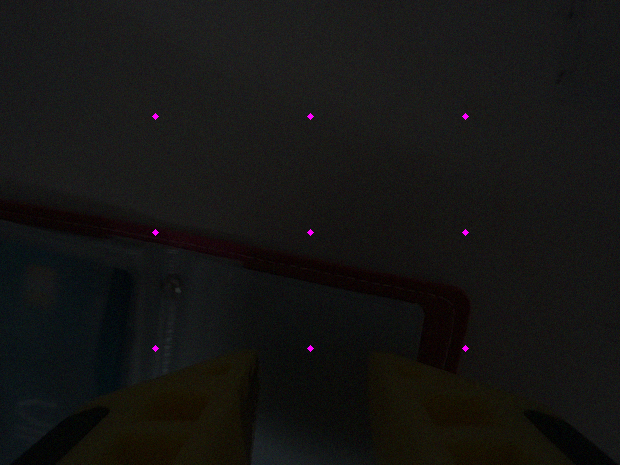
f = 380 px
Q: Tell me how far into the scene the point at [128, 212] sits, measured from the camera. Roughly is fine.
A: It's about 0.11 meters away.
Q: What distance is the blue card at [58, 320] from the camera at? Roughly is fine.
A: The camera is 0.11 meters from the blue card at [58, 320].
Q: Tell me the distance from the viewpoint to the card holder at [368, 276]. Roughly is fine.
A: 0.10 meters from the camera.
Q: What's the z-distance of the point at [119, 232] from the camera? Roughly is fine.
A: 0.11 meters from the camera.
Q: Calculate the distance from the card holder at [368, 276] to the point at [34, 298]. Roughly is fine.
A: I get 0.09 meters.
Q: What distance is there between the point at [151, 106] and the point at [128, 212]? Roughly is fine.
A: They're about 0.03 meters apart.
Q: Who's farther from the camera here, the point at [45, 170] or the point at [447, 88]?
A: I'd go with the point at [45, 170].
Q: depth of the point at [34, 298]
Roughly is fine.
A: Estimated at 0.11 meters.
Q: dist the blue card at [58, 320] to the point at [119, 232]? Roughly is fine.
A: Looks like 0.03 meters.
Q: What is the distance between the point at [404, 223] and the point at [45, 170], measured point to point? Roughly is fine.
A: Around 0.11 meters.
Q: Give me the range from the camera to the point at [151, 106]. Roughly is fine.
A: It's roughly 0.11 meters from the lens.
